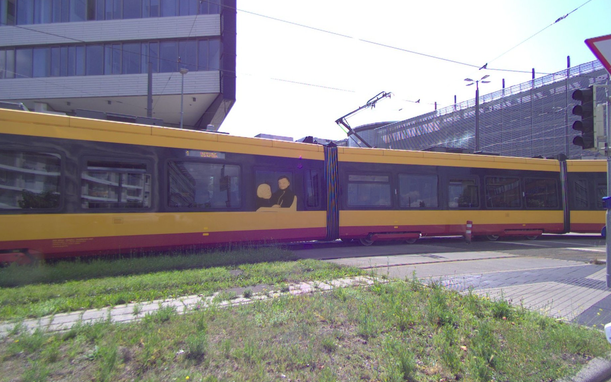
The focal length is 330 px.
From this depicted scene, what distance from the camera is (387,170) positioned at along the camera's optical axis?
1169cm

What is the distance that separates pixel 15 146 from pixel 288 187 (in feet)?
27.0

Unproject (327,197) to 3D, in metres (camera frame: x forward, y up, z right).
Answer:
(10.73, -0.22, 0.72)

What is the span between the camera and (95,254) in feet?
27.8

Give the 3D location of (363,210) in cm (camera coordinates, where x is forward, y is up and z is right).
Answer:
(1125, -63, 199)

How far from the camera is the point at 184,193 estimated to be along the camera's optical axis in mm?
8642

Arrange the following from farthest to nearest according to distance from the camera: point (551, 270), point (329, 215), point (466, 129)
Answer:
point (466, 129)
point (329, 215)
point (551, 270)

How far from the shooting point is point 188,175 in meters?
10.1

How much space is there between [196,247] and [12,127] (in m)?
4.86

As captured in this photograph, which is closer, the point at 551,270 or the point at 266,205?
the point at 551,270

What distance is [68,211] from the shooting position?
23.4 feet

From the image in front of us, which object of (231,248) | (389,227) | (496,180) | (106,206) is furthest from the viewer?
(496,180)

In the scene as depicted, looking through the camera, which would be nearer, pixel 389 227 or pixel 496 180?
pixel 389 227

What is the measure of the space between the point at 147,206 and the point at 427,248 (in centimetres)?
798

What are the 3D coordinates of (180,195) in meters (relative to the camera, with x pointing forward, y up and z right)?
(8.30, -0.11, -3.17)

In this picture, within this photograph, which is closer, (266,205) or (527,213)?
(266,205)

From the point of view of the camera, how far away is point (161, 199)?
967 cm

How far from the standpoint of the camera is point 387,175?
1435 cm

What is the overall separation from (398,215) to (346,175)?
2.39 metres

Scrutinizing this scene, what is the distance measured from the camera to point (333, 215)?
10.8 m

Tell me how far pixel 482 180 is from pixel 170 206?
11410mm

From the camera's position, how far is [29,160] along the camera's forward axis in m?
8.72

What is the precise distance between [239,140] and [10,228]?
5364 millimetres
